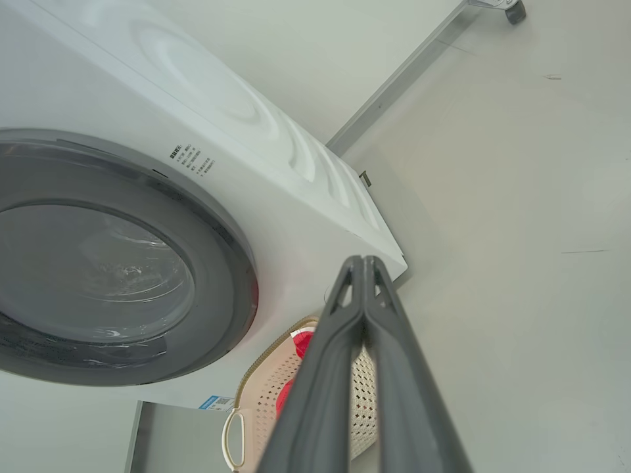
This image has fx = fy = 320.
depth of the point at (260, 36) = 805 mm.
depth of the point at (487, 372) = 444 mm.
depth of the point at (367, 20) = 786 mm.
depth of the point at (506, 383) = 418 mm.
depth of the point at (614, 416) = 311 mm.
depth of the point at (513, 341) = 435 mm.
